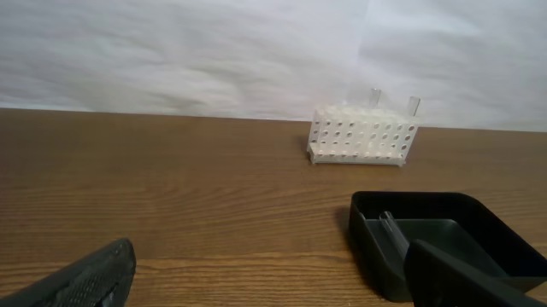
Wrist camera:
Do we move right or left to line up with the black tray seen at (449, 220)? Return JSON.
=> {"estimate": "right"}
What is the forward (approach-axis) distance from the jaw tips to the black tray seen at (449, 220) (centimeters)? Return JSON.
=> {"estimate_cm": 24.3}
